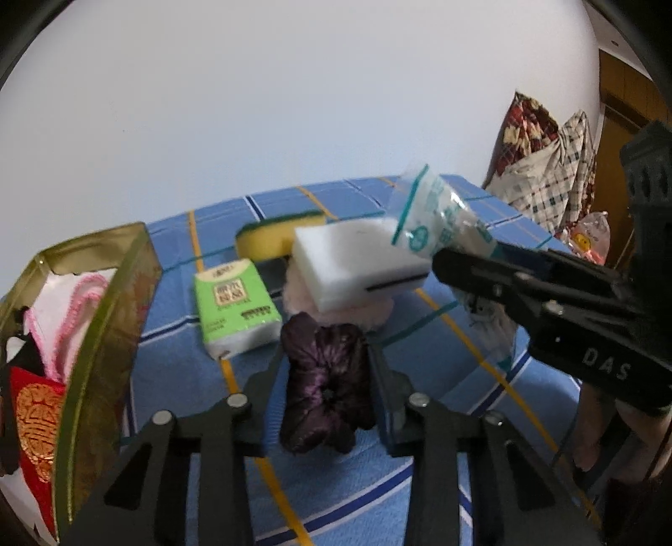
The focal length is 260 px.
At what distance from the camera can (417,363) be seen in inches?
6.26

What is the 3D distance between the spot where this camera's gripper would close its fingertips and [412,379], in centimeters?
6.1

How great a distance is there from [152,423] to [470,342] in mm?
200

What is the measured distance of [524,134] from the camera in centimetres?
48.5

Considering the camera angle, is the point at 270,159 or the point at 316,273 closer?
the point at 316,273

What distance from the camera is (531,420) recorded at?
4.76 inches

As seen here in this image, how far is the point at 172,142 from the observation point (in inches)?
9.20

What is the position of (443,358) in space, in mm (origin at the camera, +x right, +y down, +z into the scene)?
(79, 50, 162)

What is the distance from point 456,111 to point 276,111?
0.40 meters

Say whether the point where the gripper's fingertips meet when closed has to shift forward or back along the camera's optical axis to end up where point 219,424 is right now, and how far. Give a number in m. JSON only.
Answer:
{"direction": "back", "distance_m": 0.067}

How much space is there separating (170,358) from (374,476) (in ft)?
0.48

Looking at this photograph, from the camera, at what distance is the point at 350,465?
0.358ft

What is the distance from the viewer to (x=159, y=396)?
0.13m

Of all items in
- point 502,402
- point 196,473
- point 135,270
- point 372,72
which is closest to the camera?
point 196,473

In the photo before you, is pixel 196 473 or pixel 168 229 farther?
pixel 168 229

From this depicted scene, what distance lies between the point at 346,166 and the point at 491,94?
19.43 inches

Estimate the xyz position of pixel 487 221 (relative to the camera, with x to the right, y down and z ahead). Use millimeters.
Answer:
(253, -103, 348)

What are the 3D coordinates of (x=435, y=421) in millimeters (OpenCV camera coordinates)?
(31, 40, 65)

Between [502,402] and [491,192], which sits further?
[491,192]

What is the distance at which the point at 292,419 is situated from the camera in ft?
0.33

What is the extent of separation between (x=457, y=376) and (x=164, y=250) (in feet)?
0.96

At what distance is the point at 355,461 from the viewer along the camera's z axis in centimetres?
11.1

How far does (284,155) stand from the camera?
32.5cm

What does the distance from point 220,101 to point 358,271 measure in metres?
0.27

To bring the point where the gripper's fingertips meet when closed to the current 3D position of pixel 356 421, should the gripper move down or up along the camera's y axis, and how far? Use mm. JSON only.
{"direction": "down", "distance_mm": 25}

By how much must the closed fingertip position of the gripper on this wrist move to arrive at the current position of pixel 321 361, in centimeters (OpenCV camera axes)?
(-0.3, -0.1, -1.8)

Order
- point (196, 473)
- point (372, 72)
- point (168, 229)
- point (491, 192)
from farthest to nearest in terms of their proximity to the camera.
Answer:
1. point (491, 192)
2. point (372, 72)
3. point (168, 229)
4. point (196, 473)
